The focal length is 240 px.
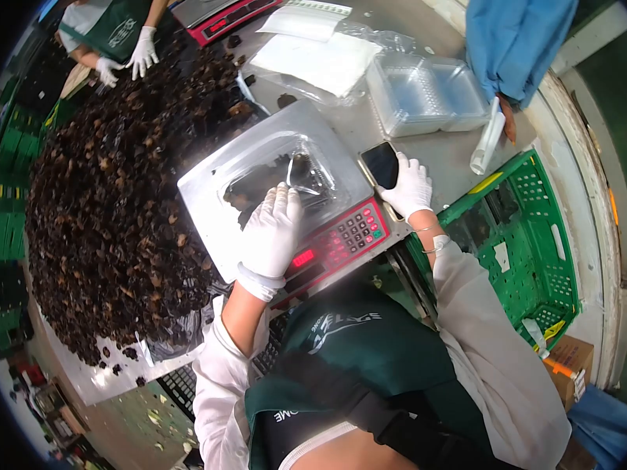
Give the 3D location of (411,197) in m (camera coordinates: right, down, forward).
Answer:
(0.177, -0.068, 0.407)

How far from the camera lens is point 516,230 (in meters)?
0.60

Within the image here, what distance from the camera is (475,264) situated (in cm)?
32.4

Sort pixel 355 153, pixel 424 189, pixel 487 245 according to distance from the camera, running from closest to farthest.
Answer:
pixel 424 189
pixel 355 153
pixel 487 245

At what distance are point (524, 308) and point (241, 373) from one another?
92.4cm

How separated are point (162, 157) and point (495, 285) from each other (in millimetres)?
1002

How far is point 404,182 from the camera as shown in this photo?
0.42 meters

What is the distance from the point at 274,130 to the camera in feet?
1.27

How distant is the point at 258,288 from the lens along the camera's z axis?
0.30 metres

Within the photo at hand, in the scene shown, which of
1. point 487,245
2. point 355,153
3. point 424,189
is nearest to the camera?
point 424,189

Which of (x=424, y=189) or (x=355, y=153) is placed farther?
(x=355, y=153)

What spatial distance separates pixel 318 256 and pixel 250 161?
20.5 cm

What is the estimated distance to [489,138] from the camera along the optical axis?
0.41 metres

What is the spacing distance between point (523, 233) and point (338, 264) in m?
0.68

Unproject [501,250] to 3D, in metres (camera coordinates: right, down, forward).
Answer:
(0.601, 0.052, 0.603)

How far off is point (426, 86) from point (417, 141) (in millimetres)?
134

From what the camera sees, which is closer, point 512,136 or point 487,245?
point 512,136

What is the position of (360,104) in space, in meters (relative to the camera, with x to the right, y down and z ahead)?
(0.104, -0.300, 0.489)

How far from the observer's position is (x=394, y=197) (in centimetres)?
42.1

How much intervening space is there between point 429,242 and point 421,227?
30 millimetres

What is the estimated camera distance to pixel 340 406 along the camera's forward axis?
0.571 feet

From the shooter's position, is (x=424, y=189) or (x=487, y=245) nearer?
(x=424, y=189)

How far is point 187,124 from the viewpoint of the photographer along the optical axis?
17.69 inches
